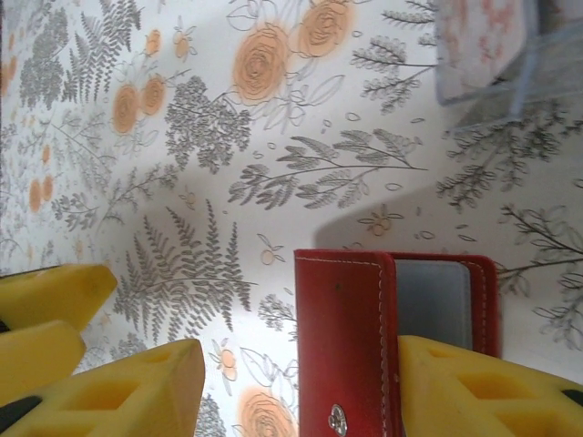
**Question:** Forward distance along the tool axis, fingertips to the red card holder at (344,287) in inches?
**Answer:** 0.8

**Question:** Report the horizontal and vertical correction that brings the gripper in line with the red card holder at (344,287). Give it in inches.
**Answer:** right 0.6 / up 0.2

